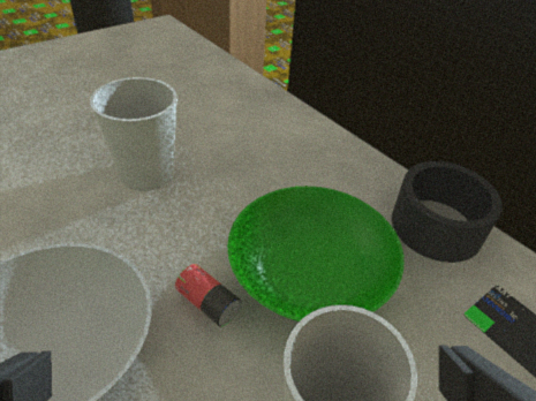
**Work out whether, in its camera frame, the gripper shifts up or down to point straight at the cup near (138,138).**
Up

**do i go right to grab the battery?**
No

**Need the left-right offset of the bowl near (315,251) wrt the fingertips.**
Right: 3.9 cm

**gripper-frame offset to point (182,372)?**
Left: 6.3 cm / down: 9.0 cm / forward: 20.1 cm

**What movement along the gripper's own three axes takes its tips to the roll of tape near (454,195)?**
Right: 19.1 cm / up: 3.2 cm / forward: 34.7 cm

